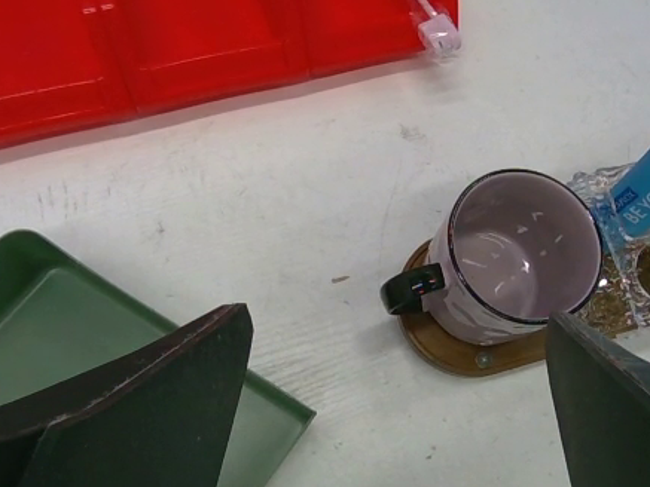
finger-to-tray at x=33, y=319 gap (centimeters)	31.0
